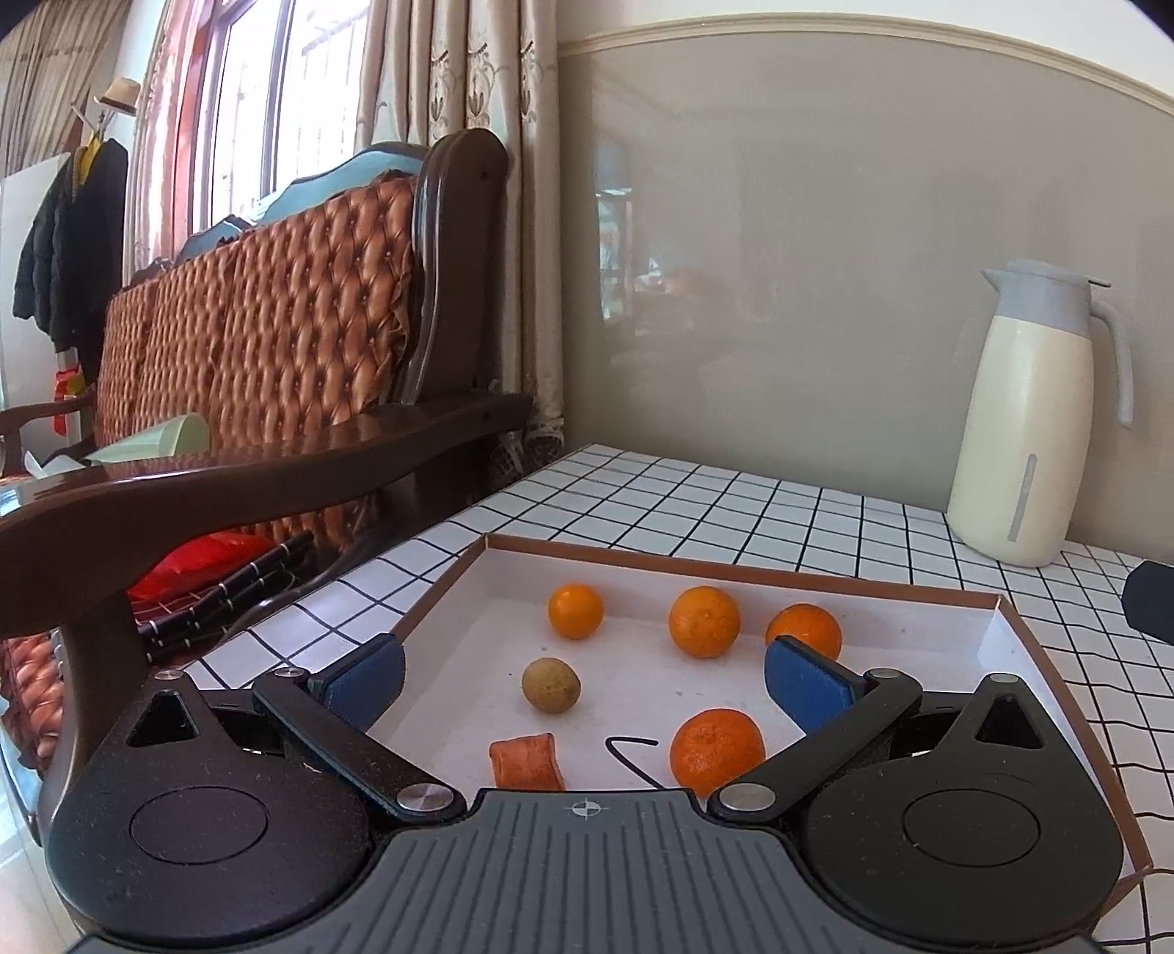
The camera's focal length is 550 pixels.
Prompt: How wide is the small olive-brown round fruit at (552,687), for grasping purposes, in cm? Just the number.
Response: 2.8

